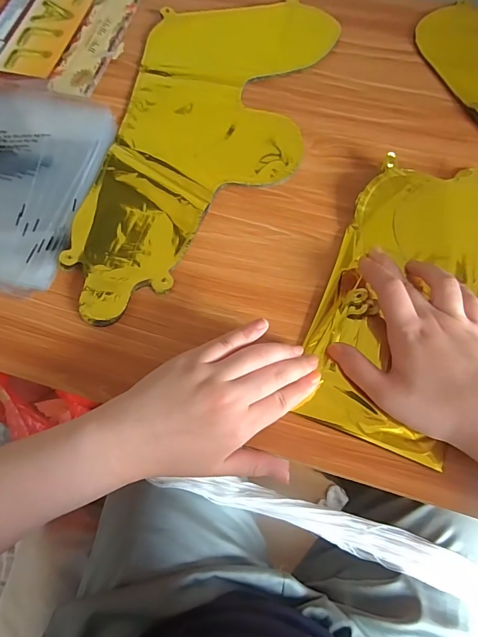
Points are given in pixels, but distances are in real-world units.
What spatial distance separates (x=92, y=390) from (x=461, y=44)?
20.84 inches

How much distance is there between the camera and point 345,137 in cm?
39.5

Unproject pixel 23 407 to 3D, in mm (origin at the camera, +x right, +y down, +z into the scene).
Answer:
(-275, 114, 486)

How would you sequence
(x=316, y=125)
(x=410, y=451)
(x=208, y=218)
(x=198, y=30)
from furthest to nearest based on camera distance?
(x=198, y=30) → (x=316, y=125) → (x=208, y=218) → (x=410, y=451)

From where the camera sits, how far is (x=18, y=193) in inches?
15.04

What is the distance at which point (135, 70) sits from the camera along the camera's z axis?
438 millimetres

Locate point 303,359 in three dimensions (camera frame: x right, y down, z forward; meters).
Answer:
(0.052, 0.033, 0.301)

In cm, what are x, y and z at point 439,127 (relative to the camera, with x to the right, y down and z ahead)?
(20.6, -19.6, 39.3)

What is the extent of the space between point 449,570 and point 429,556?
26 millimetres

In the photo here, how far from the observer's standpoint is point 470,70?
0.416m

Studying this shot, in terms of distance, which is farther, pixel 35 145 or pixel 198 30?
pixel 198 30

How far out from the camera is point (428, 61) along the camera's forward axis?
16.66 inches

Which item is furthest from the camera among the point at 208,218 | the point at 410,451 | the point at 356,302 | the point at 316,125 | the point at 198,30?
the point at 198,30

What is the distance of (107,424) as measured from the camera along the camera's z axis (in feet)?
0.839

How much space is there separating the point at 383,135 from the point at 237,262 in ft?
0.682

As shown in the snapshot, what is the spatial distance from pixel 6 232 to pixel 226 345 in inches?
9.81

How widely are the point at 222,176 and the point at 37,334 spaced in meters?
0.228

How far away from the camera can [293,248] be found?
0.354m

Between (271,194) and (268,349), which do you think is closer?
(268,349)

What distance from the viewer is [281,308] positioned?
33.4 centimetres

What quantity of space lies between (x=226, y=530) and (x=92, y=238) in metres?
0.379

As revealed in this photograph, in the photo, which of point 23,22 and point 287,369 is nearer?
point 287,369

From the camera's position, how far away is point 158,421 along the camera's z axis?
0.841 ft
